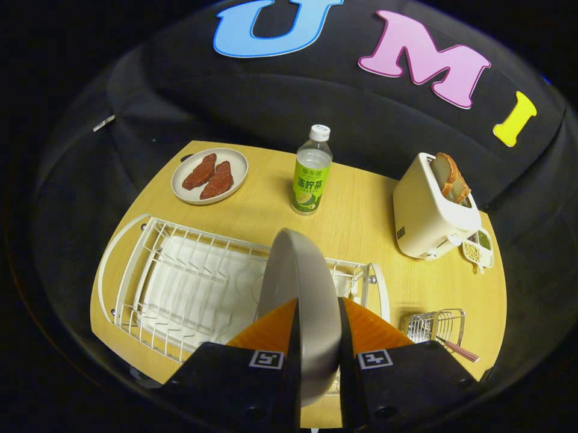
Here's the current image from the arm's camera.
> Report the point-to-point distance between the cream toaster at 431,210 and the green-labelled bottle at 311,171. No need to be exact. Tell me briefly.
Looks like 222mm.
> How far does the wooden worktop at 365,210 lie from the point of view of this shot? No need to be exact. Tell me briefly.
Roughly 447mm from the viewpoint.
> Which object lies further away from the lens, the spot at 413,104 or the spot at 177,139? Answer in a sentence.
It's the spot at 177,139.
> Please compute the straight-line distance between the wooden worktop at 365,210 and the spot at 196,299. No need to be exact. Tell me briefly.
Approximately 425mm.
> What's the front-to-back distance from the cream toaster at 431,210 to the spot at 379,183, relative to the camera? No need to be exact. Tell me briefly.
243mm farther.
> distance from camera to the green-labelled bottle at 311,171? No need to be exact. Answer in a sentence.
I'd say 320mm.
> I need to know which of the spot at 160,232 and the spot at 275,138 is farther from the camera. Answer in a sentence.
My answer is the spot at 275,138.
